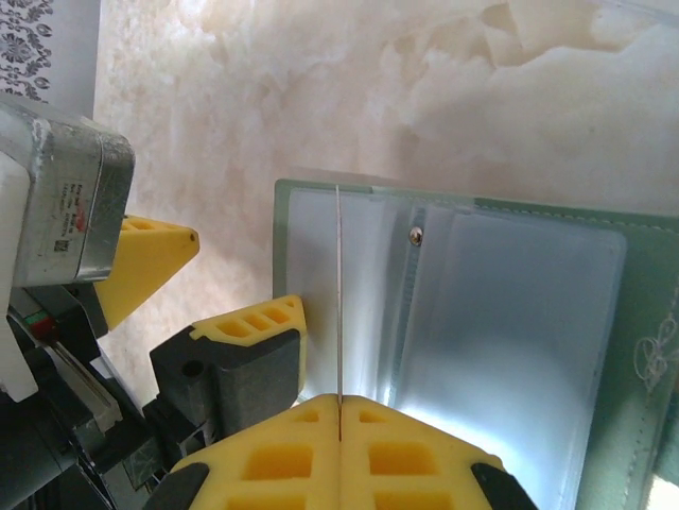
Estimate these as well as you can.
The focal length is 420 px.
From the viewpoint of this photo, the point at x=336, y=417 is 7.9 centimeters away.
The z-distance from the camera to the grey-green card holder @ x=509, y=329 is 12.7 centimeters.
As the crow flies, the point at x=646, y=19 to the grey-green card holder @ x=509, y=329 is 8.8 centimeters.
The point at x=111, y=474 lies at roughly 11.9 centimeters from the camera.
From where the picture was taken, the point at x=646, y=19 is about 10.4 centimeters away.
